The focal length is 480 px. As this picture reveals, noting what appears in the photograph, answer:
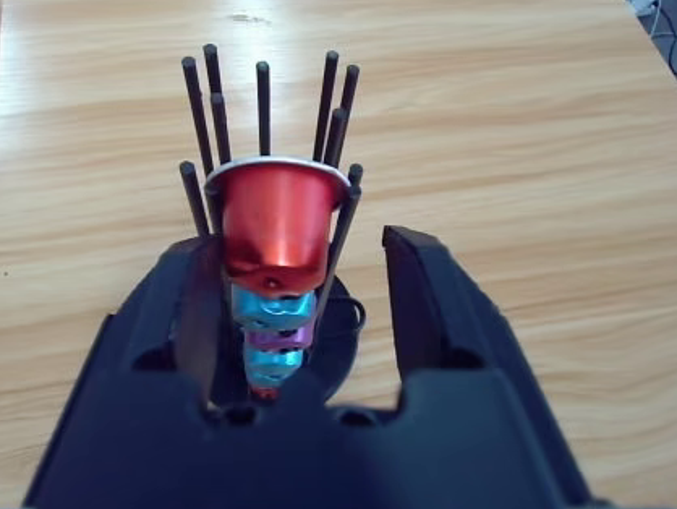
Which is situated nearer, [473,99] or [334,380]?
[334,380]

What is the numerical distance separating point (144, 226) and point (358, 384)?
17.8cm

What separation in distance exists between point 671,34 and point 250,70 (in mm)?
1890

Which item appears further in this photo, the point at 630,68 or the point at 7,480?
the point at 630,68

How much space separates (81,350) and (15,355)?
0.038 meters

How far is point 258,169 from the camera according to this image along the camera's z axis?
0.327ft

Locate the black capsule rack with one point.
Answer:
(264, 112)

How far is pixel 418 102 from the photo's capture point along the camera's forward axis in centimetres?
40.2

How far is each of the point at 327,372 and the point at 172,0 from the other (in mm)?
348

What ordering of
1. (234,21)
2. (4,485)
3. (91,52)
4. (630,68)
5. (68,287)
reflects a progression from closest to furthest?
1. (4,485)
2. (68,287)
3. (91,52)
4. (234,21)
5. (630,68)

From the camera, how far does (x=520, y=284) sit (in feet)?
1.125

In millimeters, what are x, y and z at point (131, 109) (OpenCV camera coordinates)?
(-159, -112, 360)

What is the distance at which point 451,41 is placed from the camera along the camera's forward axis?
43.8 cm

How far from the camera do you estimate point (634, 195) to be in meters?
0.390

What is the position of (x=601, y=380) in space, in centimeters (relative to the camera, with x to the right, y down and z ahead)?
(16.9, 8.1, 32.3)

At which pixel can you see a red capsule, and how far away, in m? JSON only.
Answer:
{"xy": [281, 222], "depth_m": 0.099}

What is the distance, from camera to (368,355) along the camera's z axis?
0.306 meters

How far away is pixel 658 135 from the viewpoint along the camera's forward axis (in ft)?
1.383

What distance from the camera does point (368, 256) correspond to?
0.335 meters
